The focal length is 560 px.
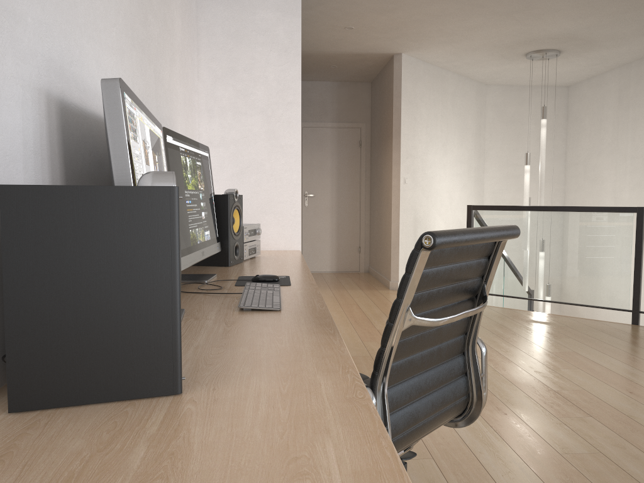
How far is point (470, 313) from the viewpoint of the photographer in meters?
1.36

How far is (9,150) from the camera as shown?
942 mm

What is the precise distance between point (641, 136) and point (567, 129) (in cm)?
170

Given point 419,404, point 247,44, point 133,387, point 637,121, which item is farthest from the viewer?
point 637,121

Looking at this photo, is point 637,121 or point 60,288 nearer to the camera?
point 60,288

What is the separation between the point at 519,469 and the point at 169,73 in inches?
84.8

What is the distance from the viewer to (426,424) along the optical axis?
140 centimetres

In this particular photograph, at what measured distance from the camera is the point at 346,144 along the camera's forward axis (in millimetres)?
7898

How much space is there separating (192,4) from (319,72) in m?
4.36

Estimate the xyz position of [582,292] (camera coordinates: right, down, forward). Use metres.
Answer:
(2.35, 0.46, 5.02)

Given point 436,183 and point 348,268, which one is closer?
point 436,183

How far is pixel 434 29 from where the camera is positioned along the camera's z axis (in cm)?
542

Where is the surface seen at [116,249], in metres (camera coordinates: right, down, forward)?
(-0.30, 0.01, 0.83)

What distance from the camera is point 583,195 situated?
25.3 ft

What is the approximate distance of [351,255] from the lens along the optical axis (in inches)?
316

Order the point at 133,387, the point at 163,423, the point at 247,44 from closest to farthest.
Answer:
1. the point at 163,423
2. the point at 133,387
3. the point at 247,44

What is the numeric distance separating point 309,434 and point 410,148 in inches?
238

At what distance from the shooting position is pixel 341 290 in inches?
255

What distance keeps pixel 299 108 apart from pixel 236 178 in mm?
560

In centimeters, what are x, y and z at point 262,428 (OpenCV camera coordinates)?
(-8, 25, 75)

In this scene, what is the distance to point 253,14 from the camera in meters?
3.23

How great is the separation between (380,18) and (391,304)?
2.73 meters

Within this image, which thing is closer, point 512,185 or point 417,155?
point 417,155
